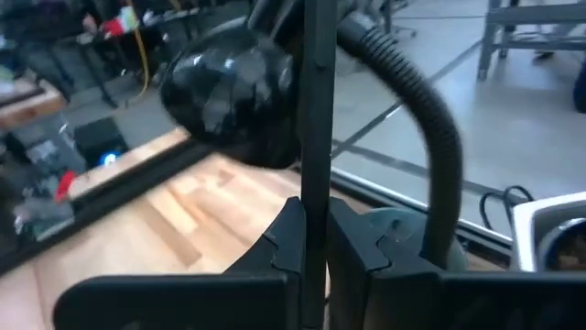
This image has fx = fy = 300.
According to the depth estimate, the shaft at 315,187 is 9.9cm from the camera.
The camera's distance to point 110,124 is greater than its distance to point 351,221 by 172.2cm.
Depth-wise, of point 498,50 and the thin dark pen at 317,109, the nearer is the thin dark pen at 317,109.
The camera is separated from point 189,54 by 21.7cm.
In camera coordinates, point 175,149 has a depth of 57.7cm.
